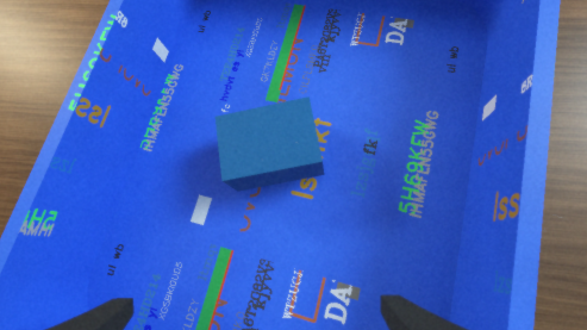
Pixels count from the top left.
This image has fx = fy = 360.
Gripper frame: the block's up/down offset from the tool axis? 54mm up
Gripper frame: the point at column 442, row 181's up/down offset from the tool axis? 33mm up
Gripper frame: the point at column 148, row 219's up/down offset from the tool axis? 8mm up
